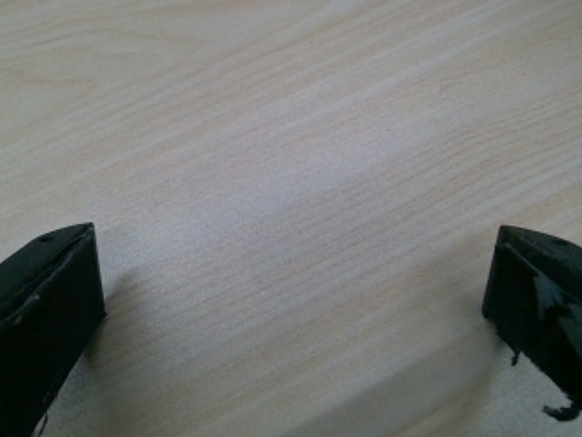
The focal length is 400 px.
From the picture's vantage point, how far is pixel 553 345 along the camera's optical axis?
0.064 m

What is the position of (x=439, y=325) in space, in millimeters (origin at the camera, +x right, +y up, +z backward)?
(36, -26, -99)

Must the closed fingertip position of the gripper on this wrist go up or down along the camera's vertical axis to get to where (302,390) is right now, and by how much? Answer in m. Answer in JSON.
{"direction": "down", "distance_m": 0.033}

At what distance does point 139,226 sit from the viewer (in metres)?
0.105

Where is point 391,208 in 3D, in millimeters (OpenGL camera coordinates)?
(28, 3, -112)

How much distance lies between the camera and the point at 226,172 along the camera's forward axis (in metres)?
0.114

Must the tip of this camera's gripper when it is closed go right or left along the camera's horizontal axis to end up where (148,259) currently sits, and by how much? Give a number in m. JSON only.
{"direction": "left", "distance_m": 0.038}

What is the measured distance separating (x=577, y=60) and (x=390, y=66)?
6.4cm

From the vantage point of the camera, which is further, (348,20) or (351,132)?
(348,20)

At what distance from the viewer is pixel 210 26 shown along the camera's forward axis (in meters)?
0.139

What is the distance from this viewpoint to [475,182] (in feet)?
0.385

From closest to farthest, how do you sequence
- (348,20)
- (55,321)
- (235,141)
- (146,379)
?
(55,321), (146,379), (235,141), (348,20)

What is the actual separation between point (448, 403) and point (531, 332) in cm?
3.2

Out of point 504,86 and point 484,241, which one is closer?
point 484,241

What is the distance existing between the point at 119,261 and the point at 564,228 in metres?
0.120

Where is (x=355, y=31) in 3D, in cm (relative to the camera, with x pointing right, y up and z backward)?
(2.3, 6.6, -14.2)

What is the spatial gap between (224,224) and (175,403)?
0.046 metres

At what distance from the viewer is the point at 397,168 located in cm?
11.8

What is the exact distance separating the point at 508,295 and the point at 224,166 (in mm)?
77

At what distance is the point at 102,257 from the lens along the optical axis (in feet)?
0.332

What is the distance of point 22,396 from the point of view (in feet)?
0.194

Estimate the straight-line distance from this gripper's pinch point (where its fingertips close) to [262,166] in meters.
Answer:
0.023

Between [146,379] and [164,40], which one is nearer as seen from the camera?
[146,379]

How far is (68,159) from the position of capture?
0.368 feet

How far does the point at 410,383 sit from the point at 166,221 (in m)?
0.073

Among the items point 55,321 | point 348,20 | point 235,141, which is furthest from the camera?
point 348,20

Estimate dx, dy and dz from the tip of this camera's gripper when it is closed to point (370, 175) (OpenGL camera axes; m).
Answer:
(0.022, 0.019, -0.003)
